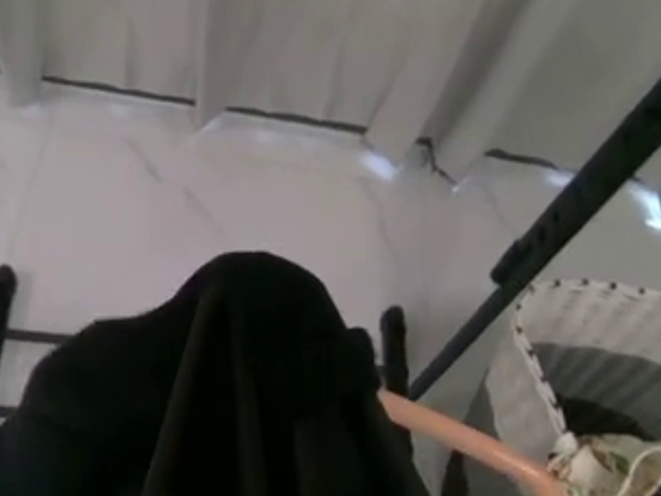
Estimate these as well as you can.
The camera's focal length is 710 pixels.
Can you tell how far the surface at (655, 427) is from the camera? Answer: Depth: 116.4 centimetres.
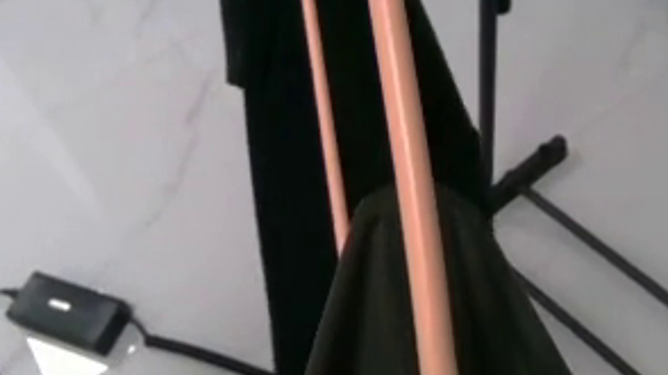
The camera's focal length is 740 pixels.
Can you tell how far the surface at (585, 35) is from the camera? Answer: Depth: 157.4 centimetres.
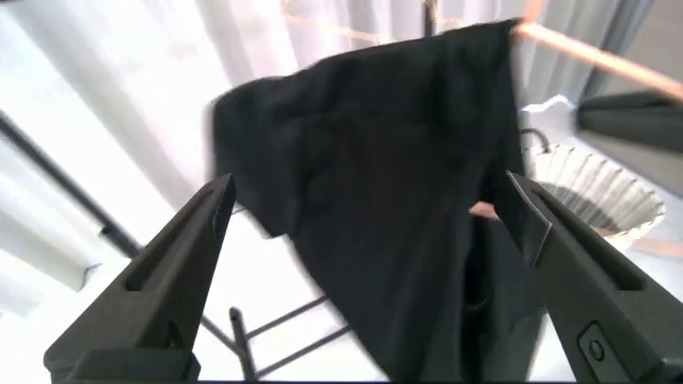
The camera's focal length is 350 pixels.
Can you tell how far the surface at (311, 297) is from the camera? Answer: Depth: 129.3 centimetres.
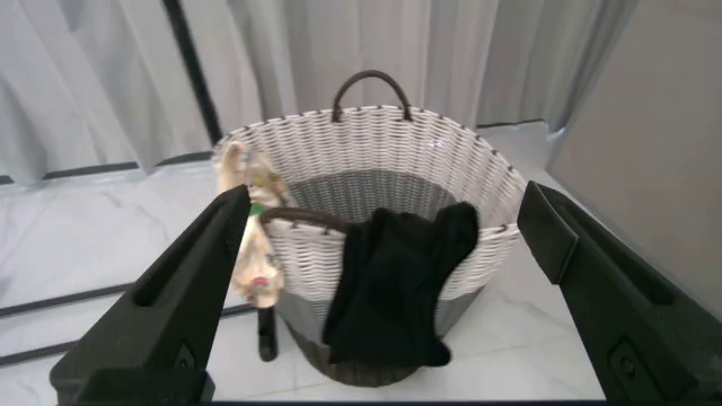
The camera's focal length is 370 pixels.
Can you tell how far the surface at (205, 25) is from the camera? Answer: Depth: 112.6 centimetres.
